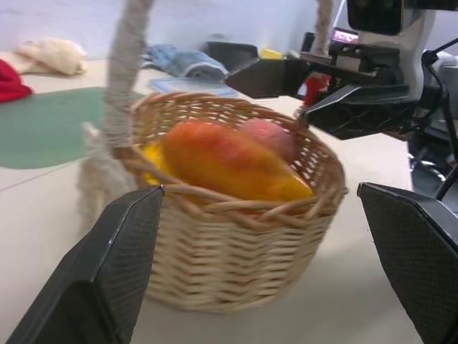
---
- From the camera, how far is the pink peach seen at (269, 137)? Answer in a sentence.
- I'd estimate 11.2 inches.
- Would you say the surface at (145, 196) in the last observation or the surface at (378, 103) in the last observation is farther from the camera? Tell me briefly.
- the surface at (378, 103) in the last observation
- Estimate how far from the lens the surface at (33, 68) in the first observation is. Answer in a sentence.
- It's roughly 25.6 inches from the lens.
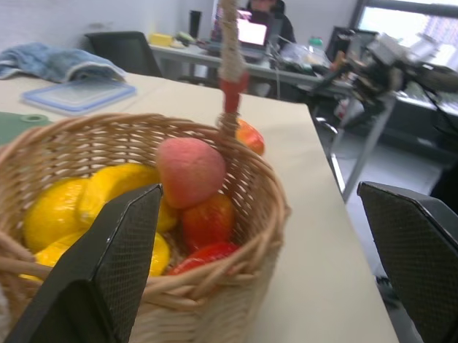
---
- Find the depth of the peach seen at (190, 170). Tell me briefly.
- About 9.4 inches.
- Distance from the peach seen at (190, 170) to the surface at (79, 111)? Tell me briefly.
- Around 17.2 inches, point to point.
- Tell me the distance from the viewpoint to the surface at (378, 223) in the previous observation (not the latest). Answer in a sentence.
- I'd estimate 3.5 inches.
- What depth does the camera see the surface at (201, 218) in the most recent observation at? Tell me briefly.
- Estimated at 9.7 inches.
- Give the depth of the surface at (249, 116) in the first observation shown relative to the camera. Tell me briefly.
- About 13.2 inches from the camera.
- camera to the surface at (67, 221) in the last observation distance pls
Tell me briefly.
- Roughly 8.4 inches.
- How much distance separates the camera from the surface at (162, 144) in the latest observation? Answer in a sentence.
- I'd say 10.0 inches.
